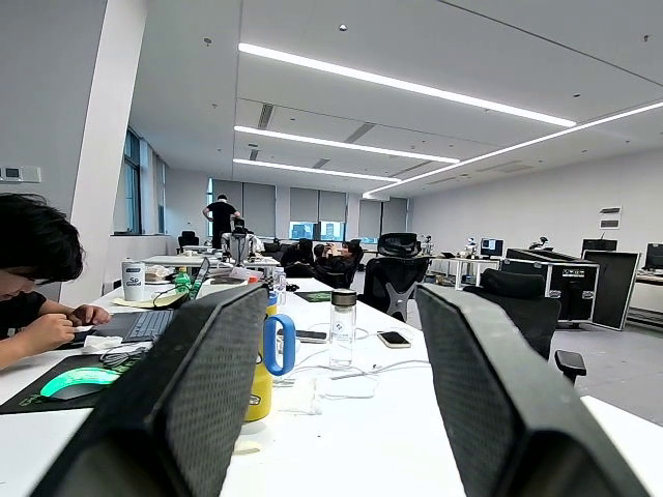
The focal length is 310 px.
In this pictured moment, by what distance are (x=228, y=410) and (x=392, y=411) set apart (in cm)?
54.9

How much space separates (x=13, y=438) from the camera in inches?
17.24

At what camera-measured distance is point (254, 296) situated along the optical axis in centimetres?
8.9

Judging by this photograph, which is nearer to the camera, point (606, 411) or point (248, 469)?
point (248, 469)

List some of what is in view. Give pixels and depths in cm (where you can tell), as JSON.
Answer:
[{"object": "bottle", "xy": [342, 328], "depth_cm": 73.1}, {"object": "yellow cup", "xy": [258, 378]}]

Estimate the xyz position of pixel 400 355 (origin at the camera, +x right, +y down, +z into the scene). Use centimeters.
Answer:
(16.5, 22.7, 82.9)

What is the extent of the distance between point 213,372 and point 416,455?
47.5 cm

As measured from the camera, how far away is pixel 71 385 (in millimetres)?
568

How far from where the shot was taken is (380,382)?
26.52 inches

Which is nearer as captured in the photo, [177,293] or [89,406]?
[89,406]

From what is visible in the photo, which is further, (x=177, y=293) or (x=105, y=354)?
(x=177, y=293)

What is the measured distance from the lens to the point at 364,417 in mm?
540

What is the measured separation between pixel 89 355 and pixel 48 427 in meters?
0.303

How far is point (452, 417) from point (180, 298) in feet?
4.430

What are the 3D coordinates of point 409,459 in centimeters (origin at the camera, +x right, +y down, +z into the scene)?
(10.0, 26.5, 44.0)

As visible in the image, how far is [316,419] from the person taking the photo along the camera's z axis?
0.528m

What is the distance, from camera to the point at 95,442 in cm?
4.6

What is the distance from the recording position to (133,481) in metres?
0.050
